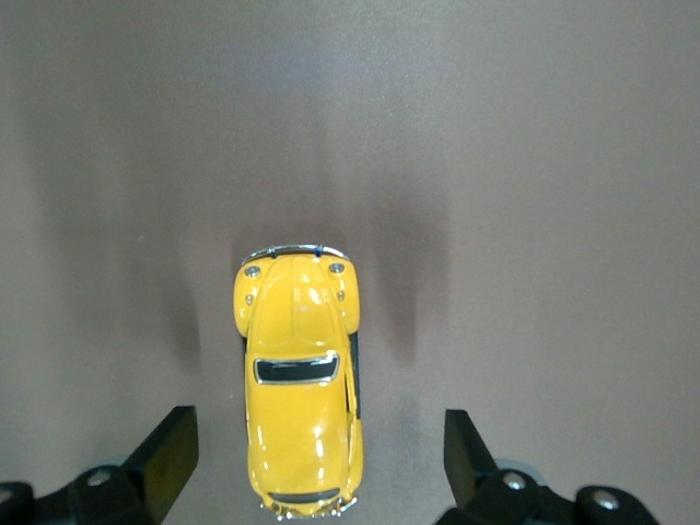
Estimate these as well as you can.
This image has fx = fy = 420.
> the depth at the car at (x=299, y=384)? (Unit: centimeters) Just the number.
14.2
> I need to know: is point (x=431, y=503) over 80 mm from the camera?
Yes.
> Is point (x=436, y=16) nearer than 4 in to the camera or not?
No.
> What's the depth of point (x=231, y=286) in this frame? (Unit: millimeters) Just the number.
170
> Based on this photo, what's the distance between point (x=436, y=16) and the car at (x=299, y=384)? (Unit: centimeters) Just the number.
14.5
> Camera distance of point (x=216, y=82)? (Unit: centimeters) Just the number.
15.8
